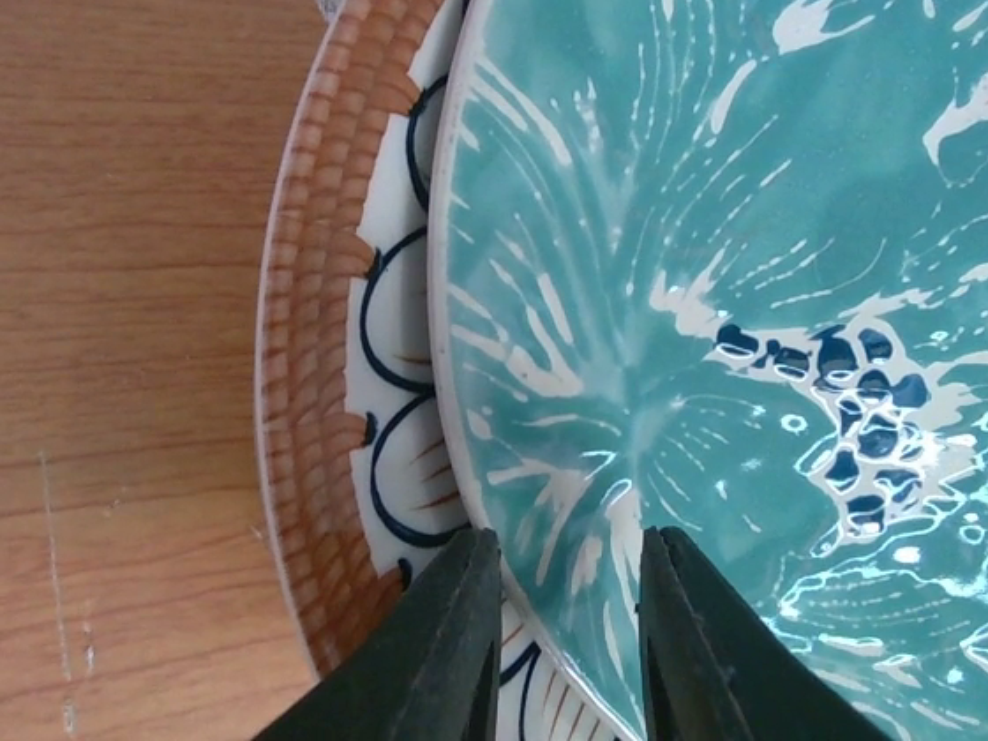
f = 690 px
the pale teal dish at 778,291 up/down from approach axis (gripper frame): 0.029 m up
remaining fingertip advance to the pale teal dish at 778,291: 0.031 m
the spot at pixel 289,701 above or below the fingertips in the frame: below
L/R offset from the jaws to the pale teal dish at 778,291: 0.033 m right
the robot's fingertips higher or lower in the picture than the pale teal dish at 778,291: lower
